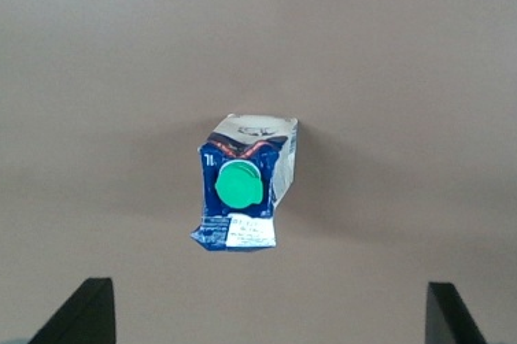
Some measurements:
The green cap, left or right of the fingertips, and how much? Left by 4.2 cm
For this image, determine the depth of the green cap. 40.9 cm
